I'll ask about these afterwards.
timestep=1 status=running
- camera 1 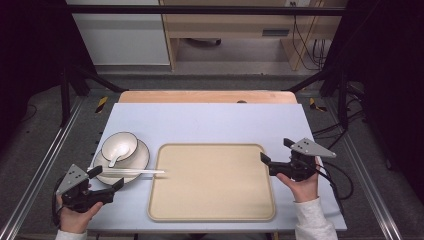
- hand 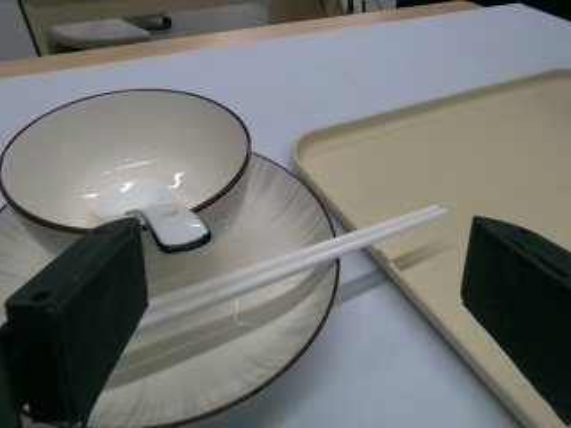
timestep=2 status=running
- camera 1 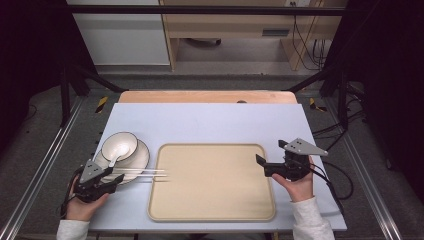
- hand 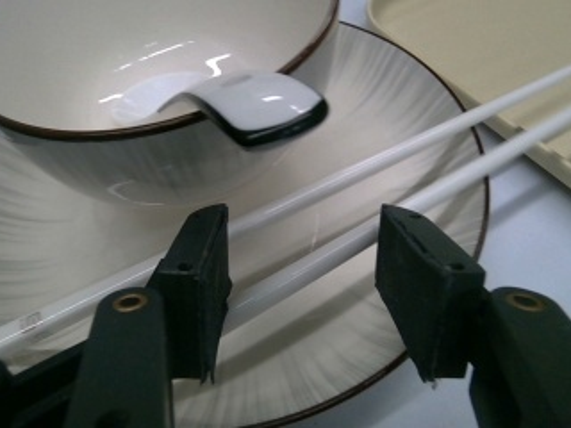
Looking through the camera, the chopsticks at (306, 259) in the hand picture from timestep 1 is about 0.19 meters away.
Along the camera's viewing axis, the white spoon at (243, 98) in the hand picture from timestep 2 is 0.07 meters out.
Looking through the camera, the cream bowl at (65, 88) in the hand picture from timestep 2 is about 0.13 meters away.
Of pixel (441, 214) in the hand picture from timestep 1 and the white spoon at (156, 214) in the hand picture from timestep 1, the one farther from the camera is pixel (441, 214) in the hand picture from timestep 1.
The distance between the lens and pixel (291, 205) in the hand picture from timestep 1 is 0.24 meters.
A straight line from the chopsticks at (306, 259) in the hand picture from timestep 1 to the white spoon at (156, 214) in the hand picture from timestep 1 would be 0.08 meters long.
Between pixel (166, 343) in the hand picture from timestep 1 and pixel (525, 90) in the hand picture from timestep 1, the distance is 0.44 meters.
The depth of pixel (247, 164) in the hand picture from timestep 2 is 0.11 meters.
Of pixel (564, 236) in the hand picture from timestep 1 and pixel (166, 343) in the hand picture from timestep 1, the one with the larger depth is pixel (564, 236) in the hand picture from timestep 1.
